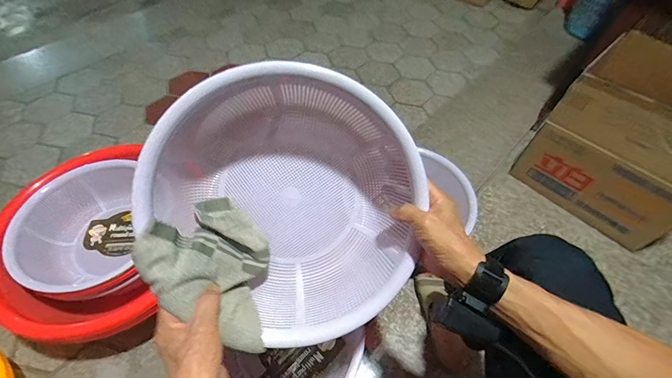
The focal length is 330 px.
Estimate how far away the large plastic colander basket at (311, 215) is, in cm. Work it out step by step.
Endpoints: (132, 204), (428, 204)
True span ≈ 40.9 cm
Span in pixels = 428 - 132 = 296 px
Distance from the camera = focal length * true span / span in pixels = 330 * 40.9 / 296 = 45.6 cm
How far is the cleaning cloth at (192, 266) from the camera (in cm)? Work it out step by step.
Endpoints: (227, 197), (227, 347)
True span ≈ 20.3 cm
Span in pixels = 347 - 197 = 150 px
Distance from the camera = focal length * true span / span in pixels = 330 * 20.3 / 150 = 44.7 cm
